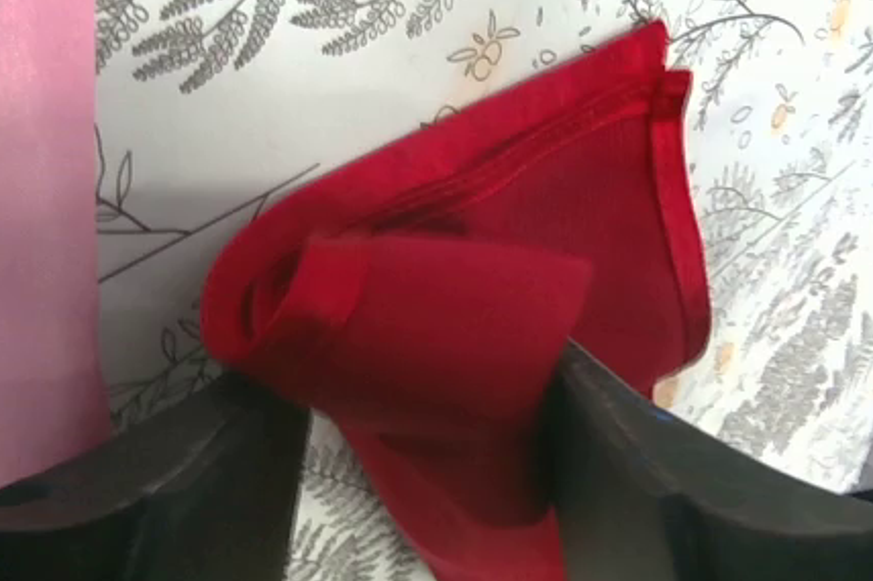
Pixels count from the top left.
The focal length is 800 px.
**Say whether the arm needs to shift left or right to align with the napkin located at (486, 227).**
Right

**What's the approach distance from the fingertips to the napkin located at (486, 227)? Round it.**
3 centimetres

